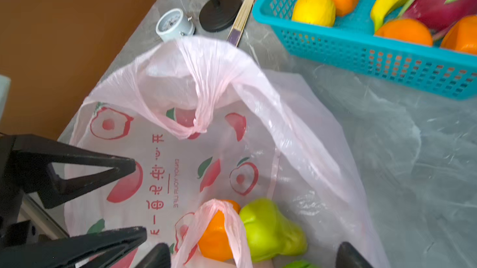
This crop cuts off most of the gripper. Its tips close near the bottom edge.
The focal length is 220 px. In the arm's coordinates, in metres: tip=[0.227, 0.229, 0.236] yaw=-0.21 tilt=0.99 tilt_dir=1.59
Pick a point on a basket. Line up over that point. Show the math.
Basket: pixel (387, 61)
Spot straight below the gripper: (307, 251)
Error right in the picture ≈ 0.135 m
Error up in the picture ≈ 0.209 m
Picture right, in the arm's axes = (cos(yaw), sin(yaw)) = (cos(-0.21), sin(-0.21)) = (0.978, -0.208)
Picture up, in the arm's axes = (-sin(yaw), cos(yaw)) = (0.208, 0.978)
Move = error right · picture right + error up · picture up = 0.135 · (0.978, -0.208) + 0.209 · (0.208, 0.978) = (0.176, 0.176) m
New position = tip + move = (0.227, 0.229) + (0.176, 0.176) = (0.403, 0.405) m
Length of the move = √(0.176² + 0.176²) = 0.249 m
Lined up already (within 0.02 m)? 0.249 ≥ 0.02, so no
